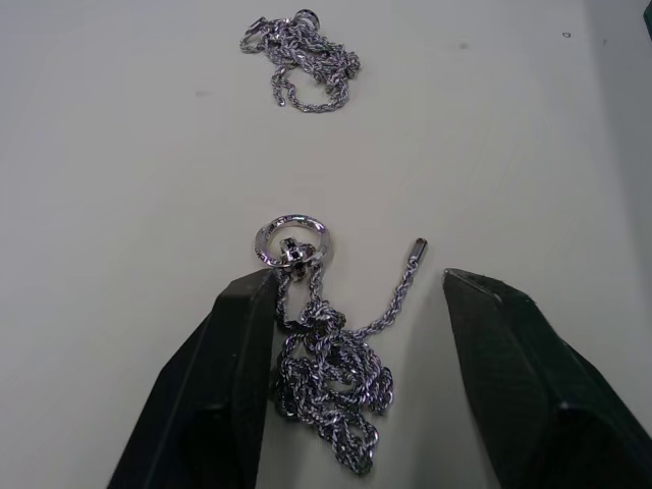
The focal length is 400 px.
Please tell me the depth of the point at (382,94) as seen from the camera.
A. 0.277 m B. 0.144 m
B
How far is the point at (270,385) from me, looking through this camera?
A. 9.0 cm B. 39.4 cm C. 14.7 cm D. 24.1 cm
A
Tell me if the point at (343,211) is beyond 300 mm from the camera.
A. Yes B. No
B
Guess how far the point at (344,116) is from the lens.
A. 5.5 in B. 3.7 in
A
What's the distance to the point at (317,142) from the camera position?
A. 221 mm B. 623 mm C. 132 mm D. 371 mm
C
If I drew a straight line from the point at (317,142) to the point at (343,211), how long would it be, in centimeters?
3.0 cm
